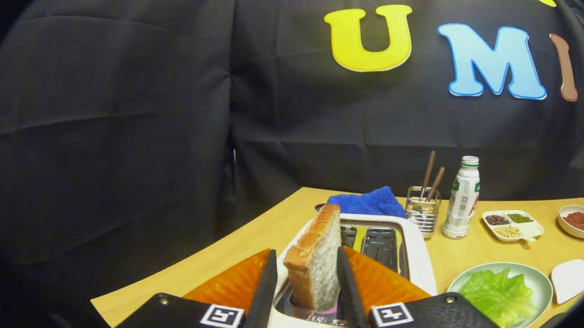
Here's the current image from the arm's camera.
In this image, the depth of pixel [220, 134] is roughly 90.0 cm.
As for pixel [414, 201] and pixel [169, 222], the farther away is pixel [169, 222].
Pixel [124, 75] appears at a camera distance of 51.1 cm.
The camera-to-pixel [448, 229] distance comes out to 39.3 cm.
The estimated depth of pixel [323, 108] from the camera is 74.3 cm.
